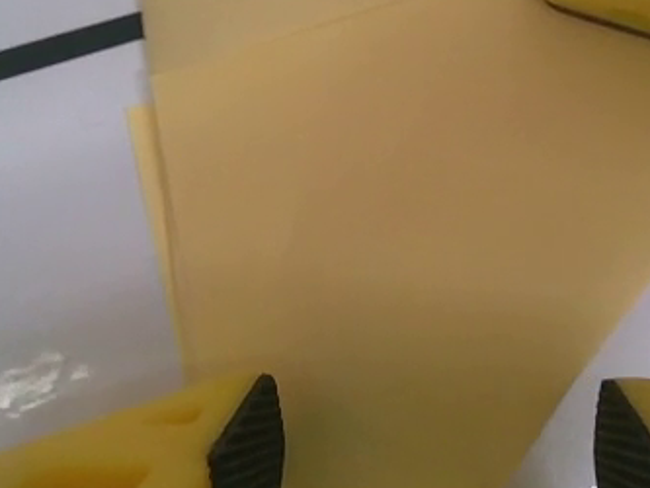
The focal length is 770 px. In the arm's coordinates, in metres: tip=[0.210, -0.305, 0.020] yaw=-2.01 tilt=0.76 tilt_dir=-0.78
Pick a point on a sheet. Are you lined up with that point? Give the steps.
Sheet: at (432, 147)
Spot straight below the gripper: (423, 406)
Offset right in the picture ≈ 0.000 m
Offset up in the picture ≈ 0.034 m
Picture right, in the arm's axes = (cos(yaw), sin(yaw)) = (cos(-2.01), sin(-2.01)) = (-0.425, -0.905)
Picture up, in the arm's axes = (-sin(yaw), cos(yaw)) = (0.905, -0.425)
Move = offset right × picture right + offset up × picture up = 0.000 × (-0.425, -0.905) + 0.034 × (0.905, -0.425) = (0.031, -0.014) m
New position = tip + move = (0.210, -0.305) + (0.031, -0.014) = (0.241, -0.319) m
Distance to move = √(0.031² + (-0.014)²) = 0.034 m
Lined up (within 0.02 m)? 0.034 ≥ 0.02, so no
